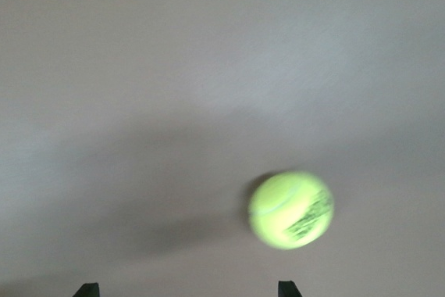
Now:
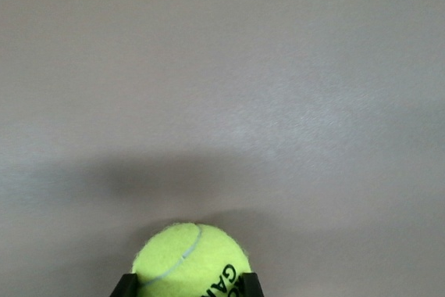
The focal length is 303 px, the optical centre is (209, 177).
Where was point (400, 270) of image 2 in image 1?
[414, 187]
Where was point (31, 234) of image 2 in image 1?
[169, 200]
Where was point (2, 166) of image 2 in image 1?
[143, 159]
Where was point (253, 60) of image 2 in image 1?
[302, 61]
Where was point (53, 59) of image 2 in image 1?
[166, 82]
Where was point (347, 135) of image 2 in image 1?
[371, 103]
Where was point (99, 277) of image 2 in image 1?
[217, 220]
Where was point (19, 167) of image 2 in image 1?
[154, 158]
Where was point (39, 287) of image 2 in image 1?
[178, 232]
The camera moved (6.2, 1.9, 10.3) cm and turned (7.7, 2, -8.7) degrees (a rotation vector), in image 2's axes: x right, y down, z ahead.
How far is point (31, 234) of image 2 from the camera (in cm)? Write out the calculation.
In image 1: (169, 200)
Lens distortion: small
With the camera's turn undone = (169, 200) rotated by (-7.7, -2, 8.7) degrees = (151, 234)
Disparity in x = 151 - 31 = 120 px
Pixels from centre = 151 - 209 = -58 px
Depth = (focal length * move right - pixels from centre * move ahead) / disparity = (303 * 6.2 - (-58) * 10.3) / 120 = (1878.6 - (-597.4)) / 120 = 2476 / 120 = 20.6 cm
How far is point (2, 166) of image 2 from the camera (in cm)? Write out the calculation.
In image 1: (143, 159)
Lens distortion: small
With the camera's turn undone = (143, 159) rotated by (-7.7, -2, 8.7) degrees = (132, 189)
Disparity in x = 132 - 2 = 130 px
Pixels from centre = 132 - 209 = -77 px
Depth = (focal length * move right - pixels from centre * move ahead) / disparity = (303 * 6.2 - (-77) * 10.3) / 130 = (1878.6 - (-793.1)) / 130 = 2671.7 / 130 = 20.6 cm
